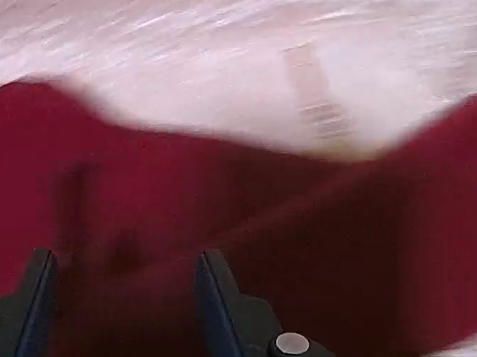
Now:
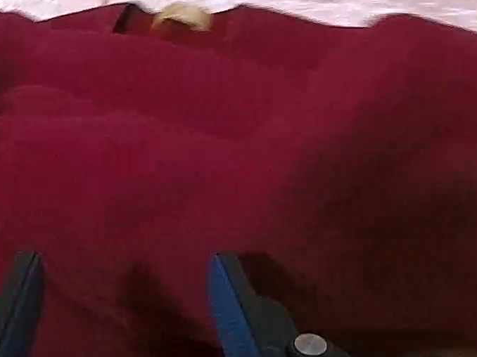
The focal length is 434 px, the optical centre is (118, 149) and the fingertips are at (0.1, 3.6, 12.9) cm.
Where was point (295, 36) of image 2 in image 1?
out of view
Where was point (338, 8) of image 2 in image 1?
[8, 63]
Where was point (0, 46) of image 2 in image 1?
out of view
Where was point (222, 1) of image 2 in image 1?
out of view
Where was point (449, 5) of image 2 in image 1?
[134, 18]
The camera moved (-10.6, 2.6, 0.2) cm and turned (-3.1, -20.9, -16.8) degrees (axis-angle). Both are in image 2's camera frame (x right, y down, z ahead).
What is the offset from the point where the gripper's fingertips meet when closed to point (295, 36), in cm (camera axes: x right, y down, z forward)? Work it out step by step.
In image 1: out of view, so can't triangulate
Depth by eye ≈ 25.7 cm
Right of the camera ≈ 11.4 cm
Down from the camera ≈ -7.3 cm
Offset = (right, down, depth) - fingertips = (11.4, -7.3, 25.7) - (0.1, 3.6, 12.9) = (11.3, -10.9, 12.8) cm
Would the fingertips close on that exact spot? no
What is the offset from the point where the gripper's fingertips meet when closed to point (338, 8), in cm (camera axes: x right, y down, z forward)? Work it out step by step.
In image 1: (8, 63)
Lens distortion: too large to triangulate
Depth by eye ≈ 26.6 cm
Right of the camera ≈ 15.5 cm
Down from the camera ≈ -10.0 cm
Offset = (right, down, depth) - fingertips = (15.5, -10.0, 26.6) - (0.1, 3.6, 12.9) = (15.4, -13.6, 13.7) cm
Would the fingertips close on that exact spot? no
